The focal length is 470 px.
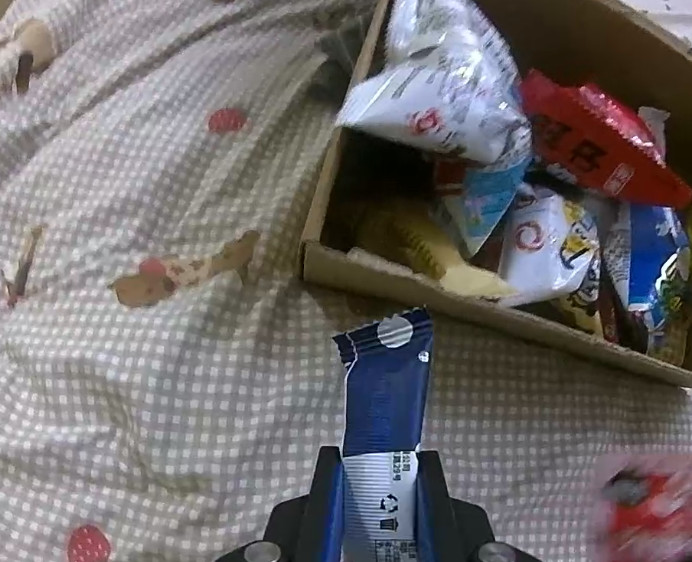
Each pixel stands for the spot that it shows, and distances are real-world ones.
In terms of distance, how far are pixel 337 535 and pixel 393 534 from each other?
19 mm

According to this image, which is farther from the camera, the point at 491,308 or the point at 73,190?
the point at 73,190

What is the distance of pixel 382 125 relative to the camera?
0.512ft

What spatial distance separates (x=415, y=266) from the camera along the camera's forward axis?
0.665 feet

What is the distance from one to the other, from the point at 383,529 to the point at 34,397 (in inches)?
7.05

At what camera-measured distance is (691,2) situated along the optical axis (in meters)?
0.655

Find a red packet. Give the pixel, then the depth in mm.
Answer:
(594, 145), 207 mm

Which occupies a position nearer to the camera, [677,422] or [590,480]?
[590,480]

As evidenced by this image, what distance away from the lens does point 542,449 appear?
0.723 ft

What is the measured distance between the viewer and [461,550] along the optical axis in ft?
0.238

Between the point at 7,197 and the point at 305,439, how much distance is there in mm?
223

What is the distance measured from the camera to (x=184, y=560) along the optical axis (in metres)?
0.165

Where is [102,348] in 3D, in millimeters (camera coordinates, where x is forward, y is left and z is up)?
(194, 112, -28)

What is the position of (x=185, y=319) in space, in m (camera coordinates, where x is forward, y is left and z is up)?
(0.205, 0.073, -0.016)

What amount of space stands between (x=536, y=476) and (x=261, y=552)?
0.614 feet

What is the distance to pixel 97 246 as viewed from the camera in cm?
22.4

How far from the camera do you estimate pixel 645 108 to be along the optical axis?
0.811 feet

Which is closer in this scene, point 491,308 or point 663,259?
point 491,308
